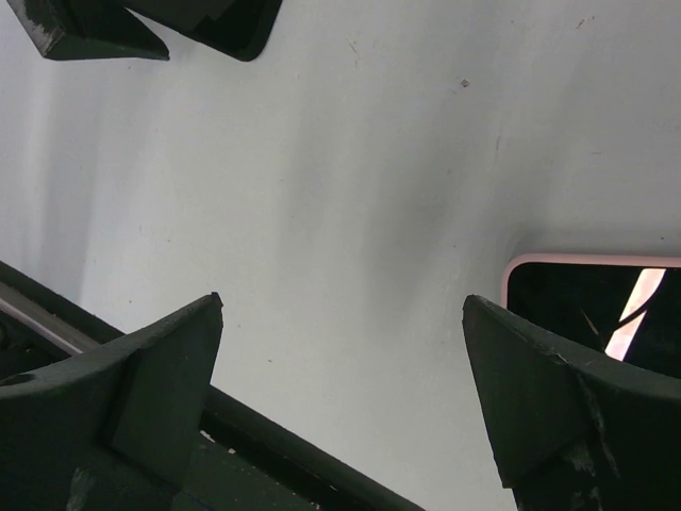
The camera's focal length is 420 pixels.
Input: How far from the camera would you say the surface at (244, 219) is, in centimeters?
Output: roughly 29.4 cm
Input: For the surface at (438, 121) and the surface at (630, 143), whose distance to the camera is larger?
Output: the surface at (438, 121)
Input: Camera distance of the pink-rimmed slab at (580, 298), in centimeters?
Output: roughly 20.4 cm
